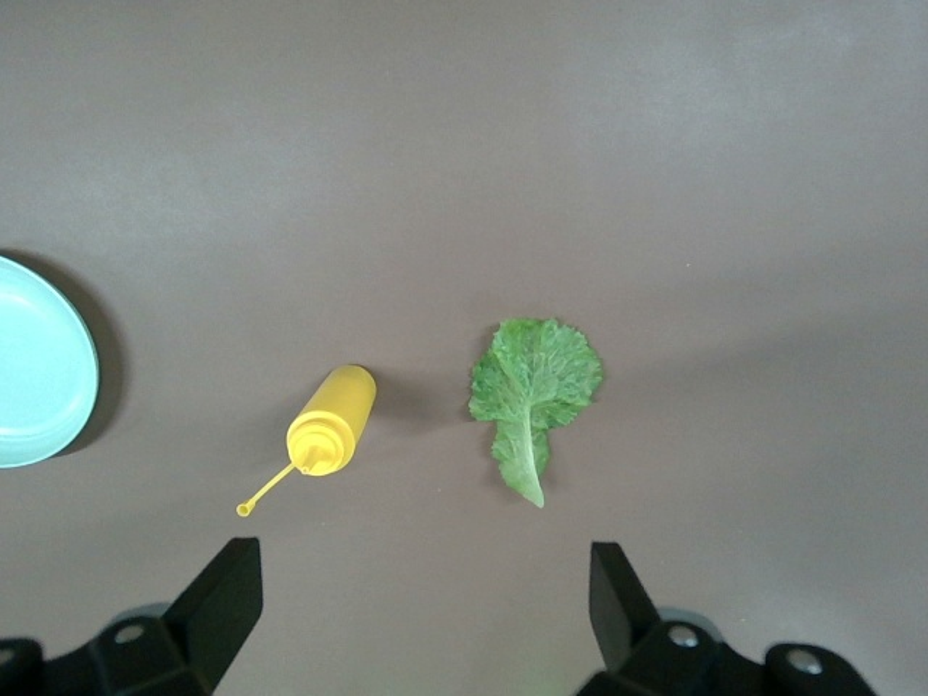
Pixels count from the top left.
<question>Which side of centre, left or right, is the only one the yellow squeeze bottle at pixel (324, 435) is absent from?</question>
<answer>right</answer>
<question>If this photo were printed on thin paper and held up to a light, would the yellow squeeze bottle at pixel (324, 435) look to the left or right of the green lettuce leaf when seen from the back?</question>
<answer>right</answer>
